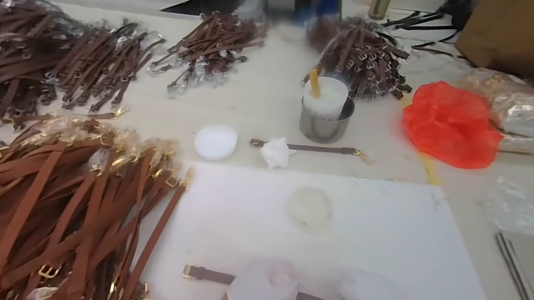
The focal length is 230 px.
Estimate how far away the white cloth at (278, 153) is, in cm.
58.3
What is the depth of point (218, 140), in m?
0.604
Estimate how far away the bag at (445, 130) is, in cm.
62.1
